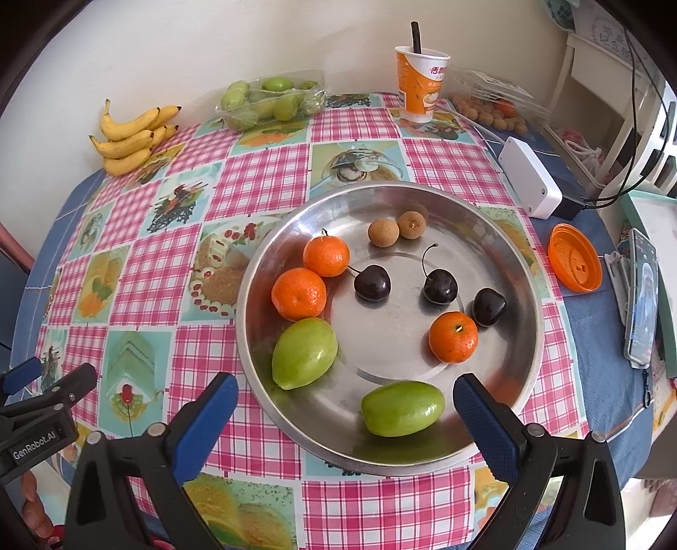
Compute the norm of the vector from the tray at [504, 282] to the spot at [393, 508]. (Unit: cm) No need to be exact.
20 cm
Which one is more distant from the lens: the spot at [393, 508] or the tray at [504, 282]?
the tray at [504, 282]
Estimate the camera's range to the spot at [340, 478]. (Unit: cm) No need to be exact.
15 cm
which one is more distant the spot at [384, 193] or the spot at [238, 492]
the spot at [384, 193]
